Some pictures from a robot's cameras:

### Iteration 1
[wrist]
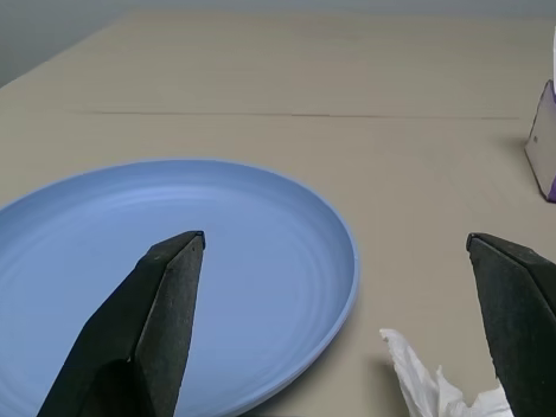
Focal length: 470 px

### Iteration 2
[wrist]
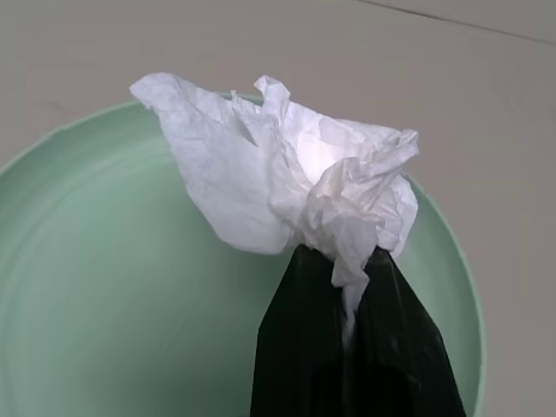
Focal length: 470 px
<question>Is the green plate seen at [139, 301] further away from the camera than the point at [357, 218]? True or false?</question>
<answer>True.</answer>
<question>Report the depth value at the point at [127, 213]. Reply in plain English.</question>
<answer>It's roughly 0.202 meters from the lens.</answer>
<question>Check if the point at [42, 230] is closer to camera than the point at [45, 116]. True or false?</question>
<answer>True.</answer>
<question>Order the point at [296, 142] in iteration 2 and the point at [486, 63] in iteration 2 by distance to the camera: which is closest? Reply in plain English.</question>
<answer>It's the point at [296, 142] in iteration 2.</answer>
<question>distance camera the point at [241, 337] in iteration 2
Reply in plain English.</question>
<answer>Around 0.183 meters.</answer>
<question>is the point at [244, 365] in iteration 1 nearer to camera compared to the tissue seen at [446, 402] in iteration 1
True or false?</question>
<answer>False.</answer>
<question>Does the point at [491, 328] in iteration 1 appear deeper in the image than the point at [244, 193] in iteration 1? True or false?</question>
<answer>False.</answer>
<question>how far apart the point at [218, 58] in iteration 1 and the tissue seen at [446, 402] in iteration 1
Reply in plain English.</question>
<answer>The distance is about 0.561 meters.</answer>
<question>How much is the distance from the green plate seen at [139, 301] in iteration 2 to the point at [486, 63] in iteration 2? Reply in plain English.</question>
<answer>About 0.267 meters apart.</answer>
